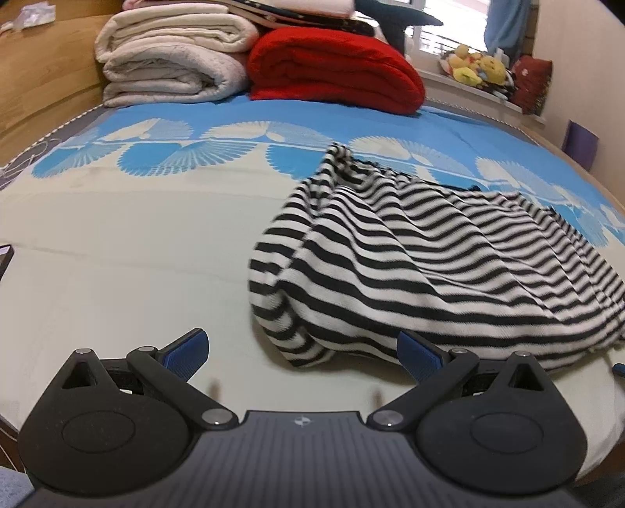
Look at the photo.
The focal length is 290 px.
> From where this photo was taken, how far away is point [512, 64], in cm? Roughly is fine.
Its depth is about 121 cm.
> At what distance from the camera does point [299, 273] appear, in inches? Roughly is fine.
7 in, roughly.
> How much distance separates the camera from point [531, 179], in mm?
I'd say 583 mm.
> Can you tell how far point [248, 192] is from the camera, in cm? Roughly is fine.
About 38 cm.
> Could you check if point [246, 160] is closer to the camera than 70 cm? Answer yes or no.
yes
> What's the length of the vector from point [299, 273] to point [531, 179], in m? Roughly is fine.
Straight line: 0.77 m.
